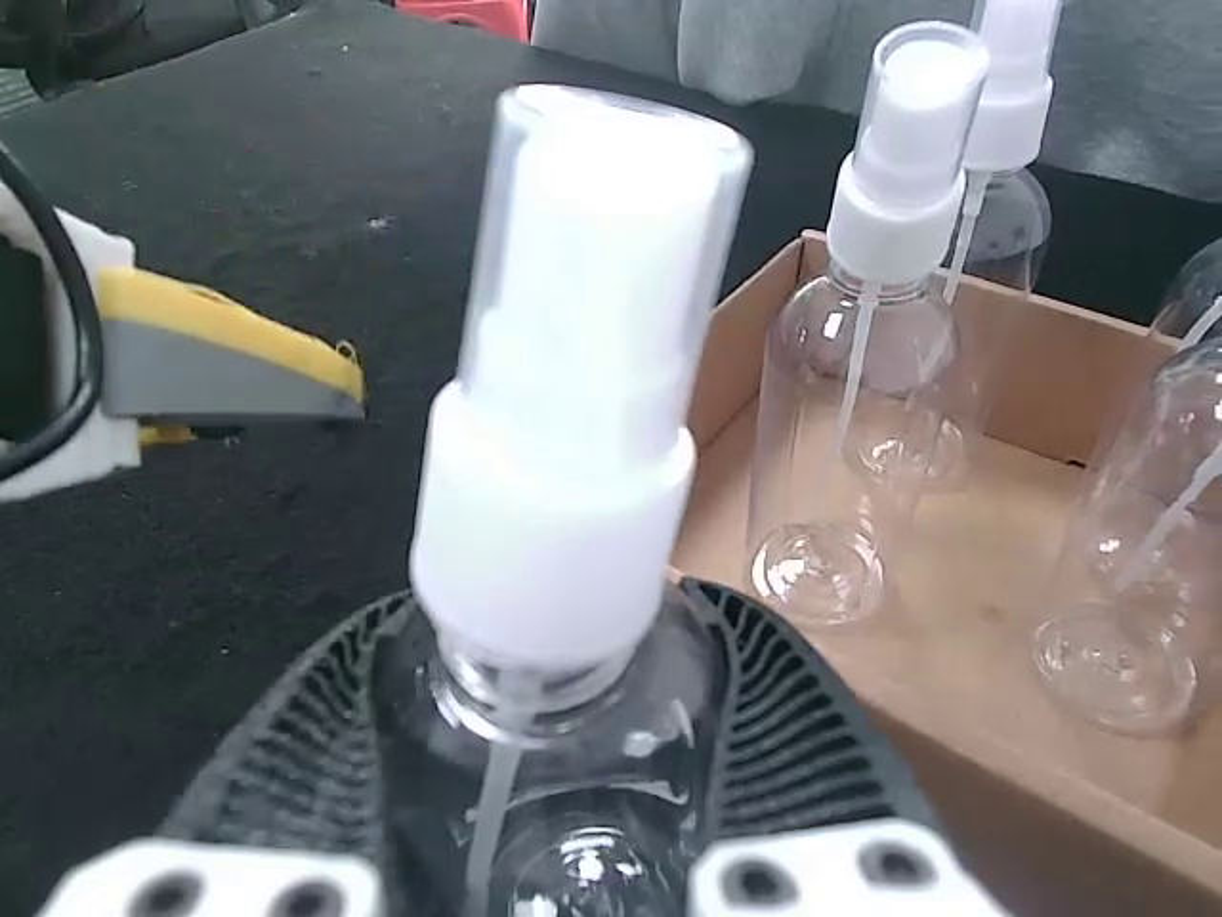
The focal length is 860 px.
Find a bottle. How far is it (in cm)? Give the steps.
Position in the image: (860, 362)
Endpoints: (781, 309), (955, 334)
Size in the image = √((955 − 781)² + (334 − 309)²) = 176 px
Actual size ≈ 3.5 cm
Depth = focal length × actual size ÷ size in the image = 860 × 3.5 ÷ 176 = 17.1 cm
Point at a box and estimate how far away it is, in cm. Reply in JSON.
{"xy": [1072, 816], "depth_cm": 14.6}
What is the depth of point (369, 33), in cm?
55.1
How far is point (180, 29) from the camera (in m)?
0.917
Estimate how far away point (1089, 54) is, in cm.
37.3
